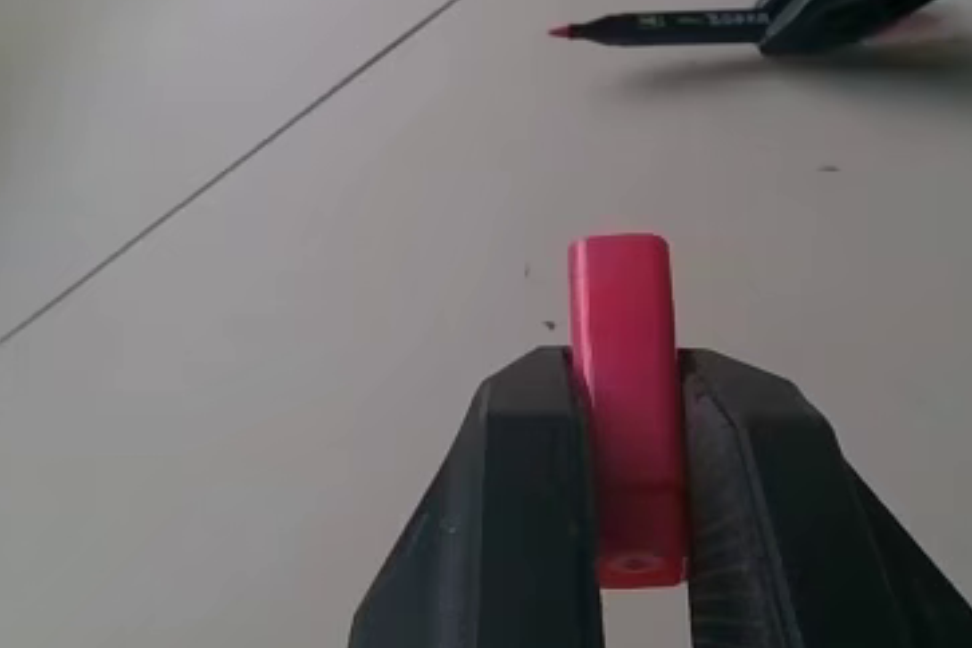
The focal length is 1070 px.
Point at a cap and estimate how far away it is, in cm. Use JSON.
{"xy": [627, 408], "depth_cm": 9.3}
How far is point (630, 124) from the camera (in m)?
0.302
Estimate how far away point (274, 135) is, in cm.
30.4
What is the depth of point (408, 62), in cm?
32.4
